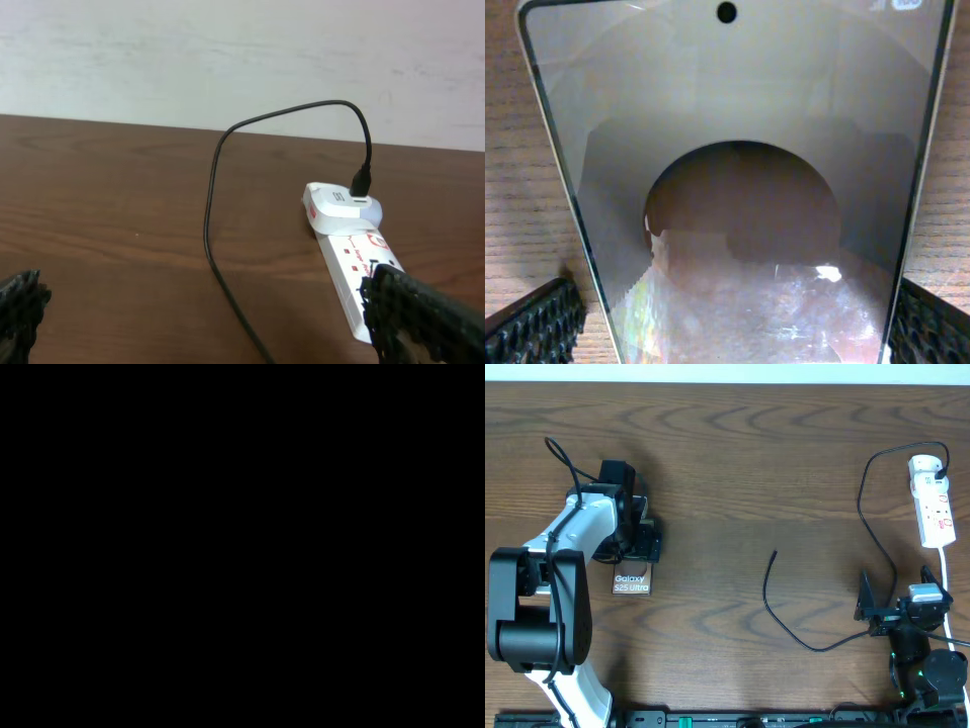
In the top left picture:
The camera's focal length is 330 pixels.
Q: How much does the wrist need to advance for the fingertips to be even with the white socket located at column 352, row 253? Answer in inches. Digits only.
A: 7.4
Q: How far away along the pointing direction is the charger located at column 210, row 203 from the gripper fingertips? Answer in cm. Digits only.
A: 28.9
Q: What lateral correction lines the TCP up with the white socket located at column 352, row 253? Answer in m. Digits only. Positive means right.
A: 0.150
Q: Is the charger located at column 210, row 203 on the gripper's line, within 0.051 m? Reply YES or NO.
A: NO
